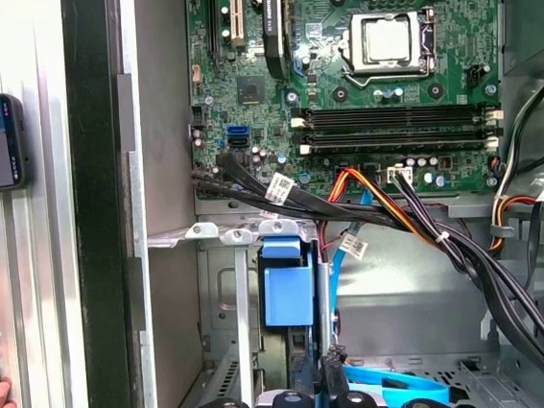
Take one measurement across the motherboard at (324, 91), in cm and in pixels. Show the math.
Physical span ≈ 24.2 cm
Opposite edges: (191, 91), (498, 91)
Apparent span = 498 - 191 = 307 px
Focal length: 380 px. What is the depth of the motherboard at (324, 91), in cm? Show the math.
Distance = focal length · physical span / apparent span = 380 · 24.2 / 307 = 30.0 cm
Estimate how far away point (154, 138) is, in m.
0.22
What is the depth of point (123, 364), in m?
0.15
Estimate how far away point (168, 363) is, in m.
0.23
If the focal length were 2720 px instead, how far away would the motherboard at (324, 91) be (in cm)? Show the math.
Distance = focal length · physical span / apparent span = 2720 · 24.2 / 307 = 214.4 cm
